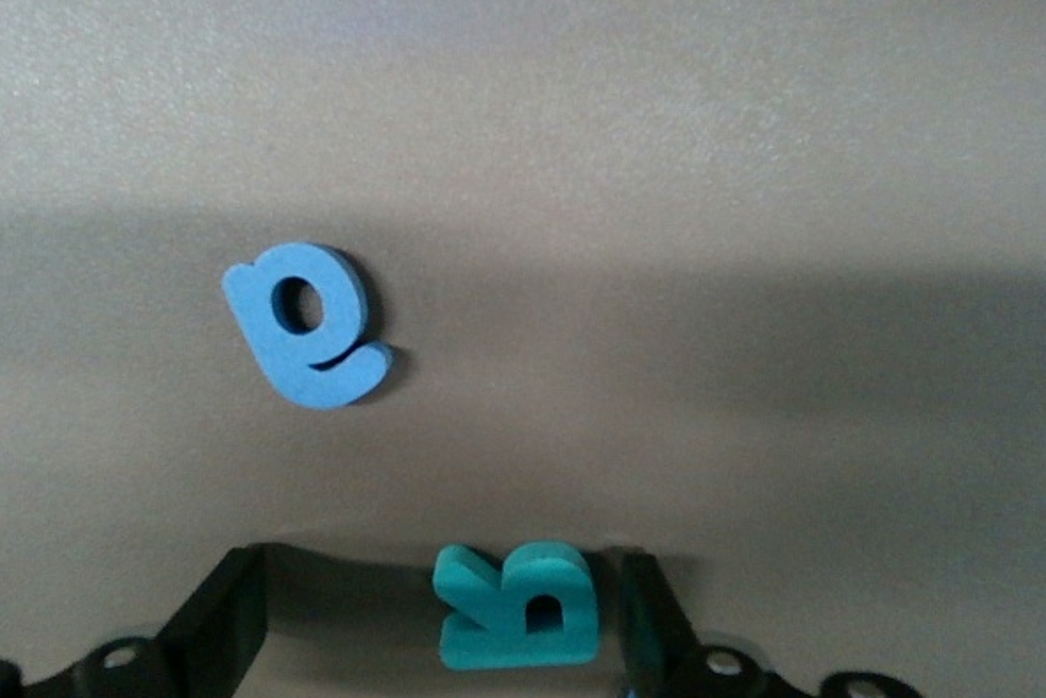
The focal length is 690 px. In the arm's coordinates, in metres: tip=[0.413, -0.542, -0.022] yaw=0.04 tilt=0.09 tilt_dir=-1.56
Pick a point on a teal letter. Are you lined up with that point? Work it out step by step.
Teal letter: pixel (522, 606)
Spot straight below the gripper: (443, 593)
Offset right in the image ≈ 0.017 m
Offset up in the image ≈ 0.010 m
Image right, in the arm's axes = (cos(yaw), sin(yaw)) = (cos(0.04), sin(0.04)) = (0.999, 0.040)
Image up, in the arm's axes = (-sin(yaw), cos(yaw)) = (-0.040, 0.999)
Move = offset right × image right + offset up × image up = 0.017 × (0.999, 0.040) + 0.010 × (-0.040, 0.999) = (0.017, 0.011) m
Target = tip + move = (0.413, -0.542) + (0.017, 0.011) = (0.430, -0.531) m
Distance to move = √(0.017² + 0.011²) = 0.02025 m
Lined up (within 0.02 m)? 0.02025 ≥ 0.02, so no
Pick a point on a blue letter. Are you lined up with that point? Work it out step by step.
Blue letter: pixel (308, 322)
Spot straight below the gripper: (443, 593)
Offset right in the image ≈ -0.023 m
Offset up in the image ≈ 0.069 m
Image right, in the arm's axes = (cos(yaw), sin(yaw)) = (cos(0.04), sin(0.04)) = (0.999, 0.040)
Image up, in the arm's axes = (-sin(yaw), cos(yaw)) = (-0.040, 0.999)
Move = offset right × image right + offset up × image up = -0.023 × (0.999, 0.040) + 0.069 × (-0.040, 0.999) = (-0.026, 0.068) m
Target = tip + move = (0.413, -0.542) + (-0.026, 0.068) = (0.387, -0.474) m
Distance to move = √((-0.026)² + 0.068²) = 0.073 m
Lined up (within 0.02 m)? 0.073 ≥ 0.02, so no
